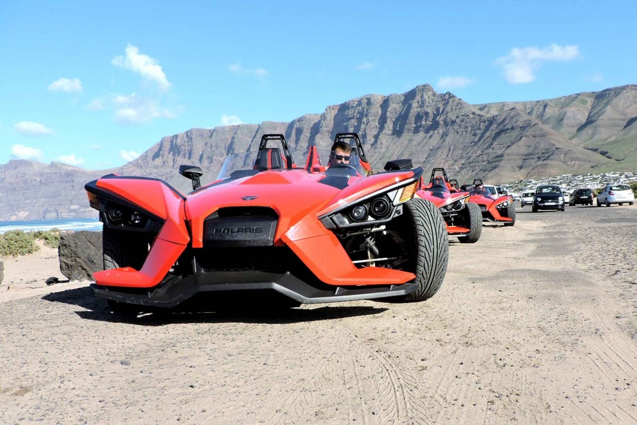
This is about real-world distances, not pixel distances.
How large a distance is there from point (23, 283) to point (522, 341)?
7.60 metres

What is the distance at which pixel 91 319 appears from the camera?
395 cm

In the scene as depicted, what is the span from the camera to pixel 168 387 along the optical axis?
2.40m

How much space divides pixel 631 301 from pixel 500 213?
13967 mm

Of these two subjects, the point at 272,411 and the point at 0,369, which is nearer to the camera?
the point at 272,411

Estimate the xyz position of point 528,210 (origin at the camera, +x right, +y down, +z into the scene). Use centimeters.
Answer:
(1355, -11, 3378)

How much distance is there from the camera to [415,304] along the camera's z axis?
13.9 feet

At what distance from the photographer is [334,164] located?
5.75 meters

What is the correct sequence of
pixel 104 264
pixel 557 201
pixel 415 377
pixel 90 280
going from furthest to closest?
pixel 557 201
pixel 90 280
pixel 104 264
pixel 415 377

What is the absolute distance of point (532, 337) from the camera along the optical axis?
3.14 meters

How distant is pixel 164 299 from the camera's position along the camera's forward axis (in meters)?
3.41

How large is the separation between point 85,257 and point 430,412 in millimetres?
6450

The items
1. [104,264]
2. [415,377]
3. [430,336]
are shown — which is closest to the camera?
[415,377]

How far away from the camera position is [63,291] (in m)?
5.65

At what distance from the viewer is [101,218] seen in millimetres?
4027

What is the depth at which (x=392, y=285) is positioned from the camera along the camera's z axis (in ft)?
11.8

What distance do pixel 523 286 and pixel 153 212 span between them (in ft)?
11.4

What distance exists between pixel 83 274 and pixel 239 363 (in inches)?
212

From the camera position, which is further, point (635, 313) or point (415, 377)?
point (635, 313)

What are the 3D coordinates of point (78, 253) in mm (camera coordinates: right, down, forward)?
(-3348, 575, 7328)

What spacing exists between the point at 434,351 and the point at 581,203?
1567 inches

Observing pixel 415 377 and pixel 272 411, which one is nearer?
pixel 272 411

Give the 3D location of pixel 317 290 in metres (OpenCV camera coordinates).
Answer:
(0.00, 0.50, 3.38)
